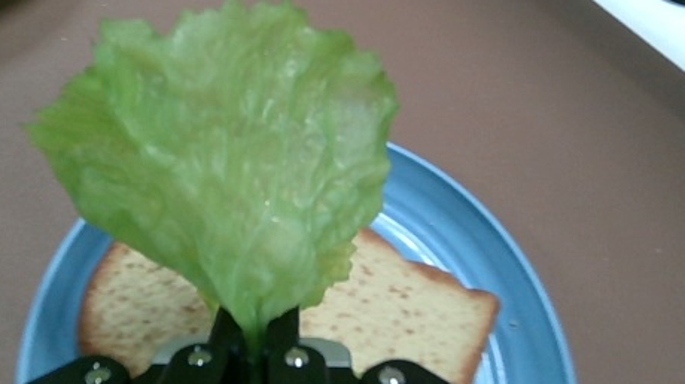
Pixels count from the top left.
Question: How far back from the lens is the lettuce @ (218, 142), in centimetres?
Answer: 13.3 centimetres.

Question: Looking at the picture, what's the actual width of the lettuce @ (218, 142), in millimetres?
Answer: 77 millimetres.

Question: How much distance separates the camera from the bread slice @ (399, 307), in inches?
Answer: 8.7 inches.

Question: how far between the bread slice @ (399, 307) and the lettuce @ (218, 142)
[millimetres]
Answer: 126 millimetres.

